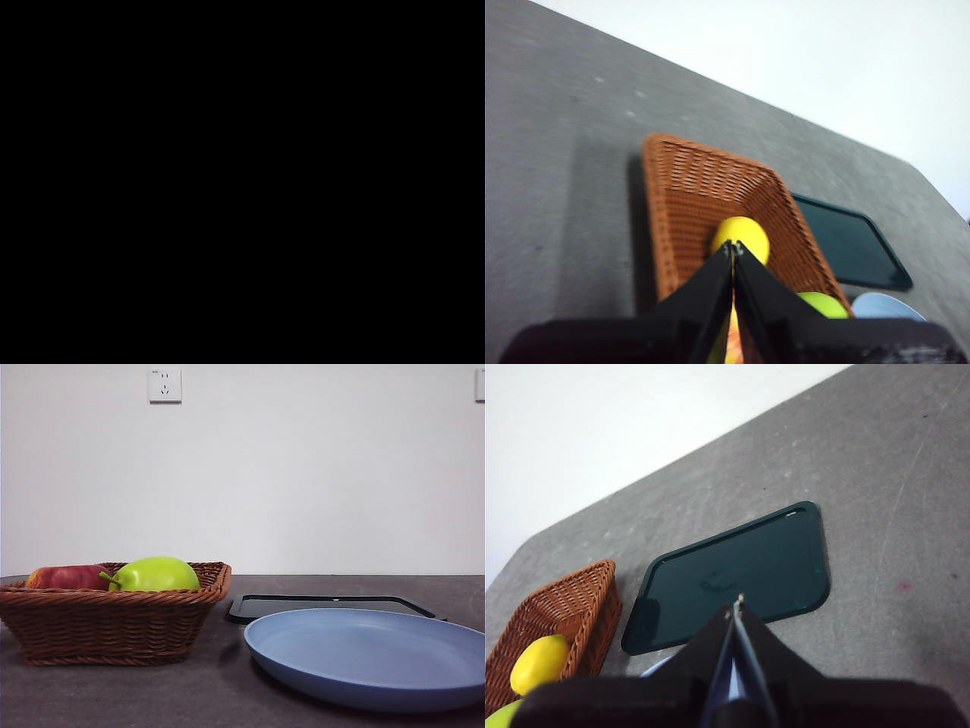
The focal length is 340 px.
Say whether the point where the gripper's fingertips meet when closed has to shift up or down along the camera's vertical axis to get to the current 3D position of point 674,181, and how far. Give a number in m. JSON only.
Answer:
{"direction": "up", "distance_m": 0.028}

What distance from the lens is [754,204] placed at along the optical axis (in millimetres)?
456

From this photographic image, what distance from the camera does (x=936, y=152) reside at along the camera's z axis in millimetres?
1157

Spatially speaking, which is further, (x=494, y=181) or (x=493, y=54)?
(x=493, y=54)

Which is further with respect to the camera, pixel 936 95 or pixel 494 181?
pixel 936 95

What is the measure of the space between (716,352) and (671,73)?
0.662 metres

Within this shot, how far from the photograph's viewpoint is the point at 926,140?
1.105 meters

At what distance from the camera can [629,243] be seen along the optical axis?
336 millimetres

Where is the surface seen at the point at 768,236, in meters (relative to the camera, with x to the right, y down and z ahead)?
(0.044, 0.066, 0.420)

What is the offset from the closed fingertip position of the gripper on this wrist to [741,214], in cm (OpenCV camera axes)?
(1.1, 1.6, 31.5)

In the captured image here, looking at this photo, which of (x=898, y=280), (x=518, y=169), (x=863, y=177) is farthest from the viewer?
(x=863, y=177)

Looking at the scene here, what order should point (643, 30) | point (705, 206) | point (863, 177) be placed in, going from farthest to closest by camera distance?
point (863, 177) > point (643, 30) > point (705, 206)

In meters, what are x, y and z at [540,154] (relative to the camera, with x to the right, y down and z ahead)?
(-0.199, -0.028, 0.357)

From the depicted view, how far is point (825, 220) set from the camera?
1.865 feet

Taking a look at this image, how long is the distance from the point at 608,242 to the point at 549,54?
0.342 meters

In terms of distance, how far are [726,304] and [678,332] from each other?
5.6 centimetres

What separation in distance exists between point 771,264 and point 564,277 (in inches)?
8.55

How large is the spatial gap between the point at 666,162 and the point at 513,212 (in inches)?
6.19

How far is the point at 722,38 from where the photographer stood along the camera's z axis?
2.388ft

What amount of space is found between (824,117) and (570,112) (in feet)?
2.258

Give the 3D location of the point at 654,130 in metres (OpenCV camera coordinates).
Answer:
(-0.115, -0.076, 0.504)

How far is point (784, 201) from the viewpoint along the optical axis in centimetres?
43.3

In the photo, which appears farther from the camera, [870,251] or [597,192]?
[870,251]

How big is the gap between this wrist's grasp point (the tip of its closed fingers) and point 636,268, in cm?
21.3

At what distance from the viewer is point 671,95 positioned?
61.8 cm

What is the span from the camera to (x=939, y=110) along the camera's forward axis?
3.380ft

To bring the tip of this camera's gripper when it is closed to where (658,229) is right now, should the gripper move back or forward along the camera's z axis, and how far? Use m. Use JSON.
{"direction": "forward", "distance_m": 0.148}
